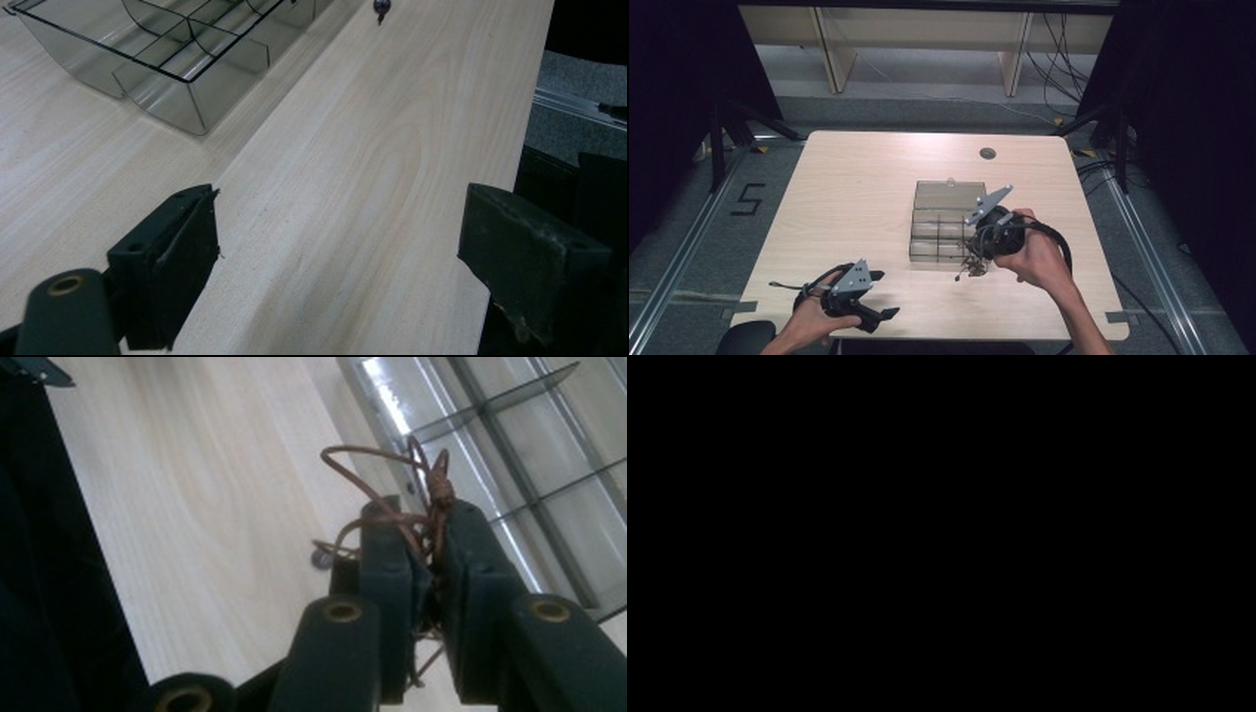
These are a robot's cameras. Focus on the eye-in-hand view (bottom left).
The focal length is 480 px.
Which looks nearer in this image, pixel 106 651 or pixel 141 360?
pixel 141 360

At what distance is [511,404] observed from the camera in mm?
260

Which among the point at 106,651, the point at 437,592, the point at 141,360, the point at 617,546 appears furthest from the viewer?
the point at 106,651

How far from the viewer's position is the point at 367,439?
0.878 ft

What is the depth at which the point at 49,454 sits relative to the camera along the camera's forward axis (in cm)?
34.1

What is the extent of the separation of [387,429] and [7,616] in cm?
24.9

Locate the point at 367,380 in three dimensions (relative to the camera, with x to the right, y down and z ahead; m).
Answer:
(0.030, -0.086, 0.260)

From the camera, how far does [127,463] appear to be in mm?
275

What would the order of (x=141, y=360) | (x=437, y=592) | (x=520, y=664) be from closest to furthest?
(x=520, y=664)
(x=437, y=592)
(x=141, y=360)

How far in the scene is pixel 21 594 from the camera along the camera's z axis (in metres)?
0.312

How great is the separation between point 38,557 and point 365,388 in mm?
234

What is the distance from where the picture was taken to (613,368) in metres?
0.224

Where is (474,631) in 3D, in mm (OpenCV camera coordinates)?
(26, 16, 76)

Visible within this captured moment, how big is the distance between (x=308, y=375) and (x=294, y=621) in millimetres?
140

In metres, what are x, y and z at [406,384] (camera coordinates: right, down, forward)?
(0.055, -0.088, 0.271)

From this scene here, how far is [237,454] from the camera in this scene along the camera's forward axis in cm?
27.1

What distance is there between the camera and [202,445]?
10.77 inches

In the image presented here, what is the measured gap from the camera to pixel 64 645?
31.6cm

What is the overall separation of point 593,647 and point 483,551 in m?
0.026

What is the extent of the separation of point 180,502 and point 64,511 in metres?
0.116

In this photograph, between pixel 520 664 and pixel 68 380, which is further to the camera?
pixel 68 380

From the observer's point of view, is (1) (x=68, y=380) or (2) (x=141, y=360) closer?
(1) (x=68, y=380)

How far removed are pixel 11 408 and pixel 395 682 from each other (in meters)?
0.367
